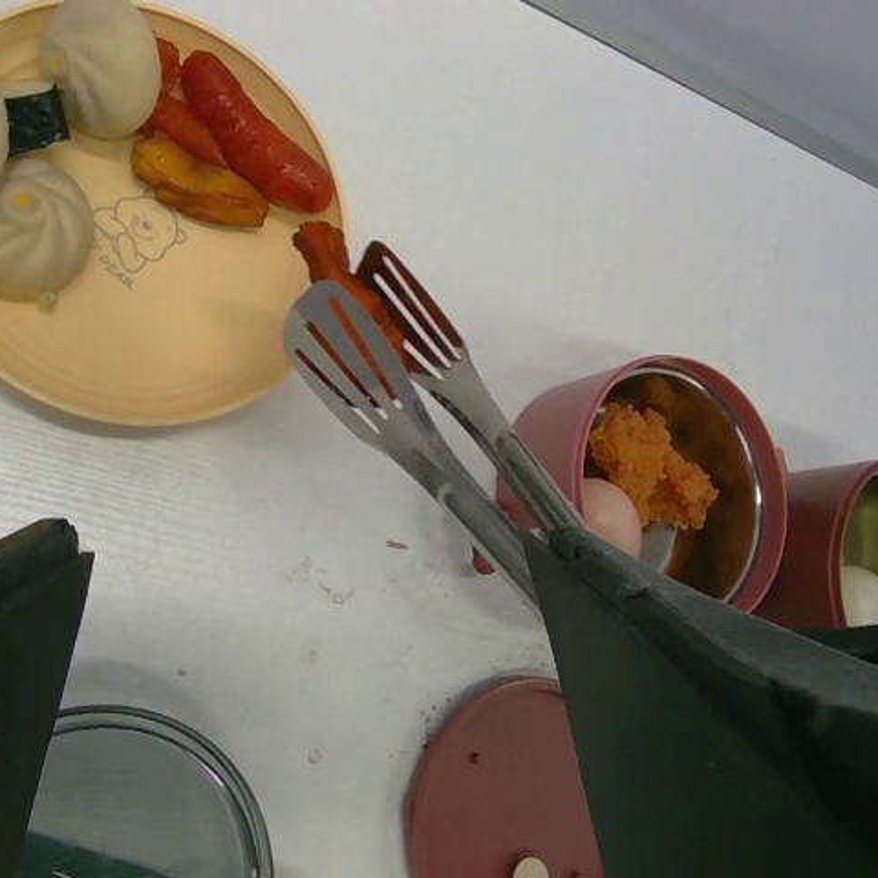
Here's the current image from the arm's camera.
Prompt: What's the along-axis gap between the gripper tips and the red sausage seen at [269, 160]? Answer in cm. Tell me briefly.
Response: Approx. 26.0 cm.

Prompt: Looking at the image, is the whitish egg seen at [602, 494] situated on the gripper's left or right? Tell me briefly.
Response: For the whitish egg seen at [602, 494], it's right.

Prompt: The yellow plate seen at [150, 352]: still ahead of the fingertips after they advance 40 cm in the direction they face?
Response: nope

Prompt: Before grasping the red sausage seen at [269, 160], should you move the gripper right?
Response: nope

